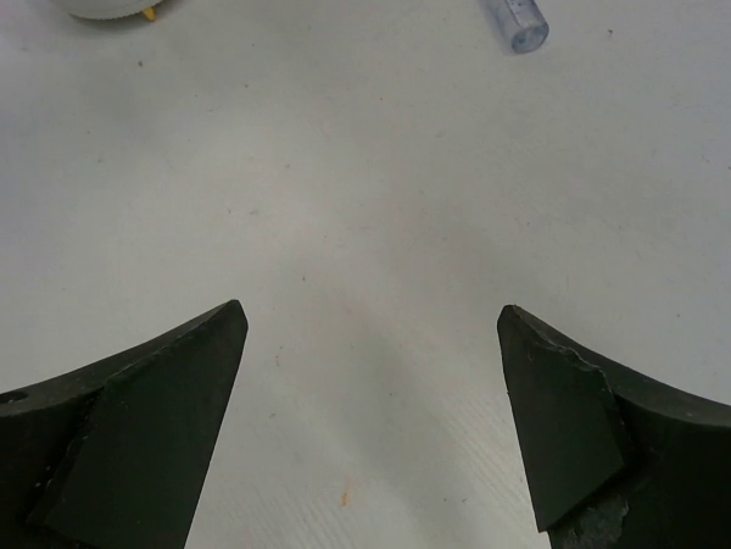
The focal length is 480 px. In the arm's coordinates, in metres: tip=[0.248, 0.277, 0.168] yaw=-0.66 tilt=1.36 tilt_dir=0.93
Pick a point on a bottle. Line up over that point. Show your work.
Bottle: at (513, 6)
Where the gripper would land: (396, 407)
Error right in the image ~ 0.095 m
Error up in the image ~ 0.303 m
Image right, in the arm's axes = (cos(yaw), sin(yaw)) = (cos(-0.66), sin(-0.66)) = (0.790, -0.613)
Image up, in the arm's axes = (-sin(yaw), cos(yaw)) = (0.613, 0.790)
Move = error right * image right + error up * image up = 0.095 * (0.790, -0.613) + 0.303 * (0.613, 0.790) = (0.261, 0.181) m
New position = tip + move = (0.248, 0.277) + (0.261, 0.181) = (0.509, 0.458) m
Length of the move = sqrt(0.261**2 + 0.181**2) = 0.318 m
Lined up already (within 0.02 m)? 0.318 >= 0.02, so no
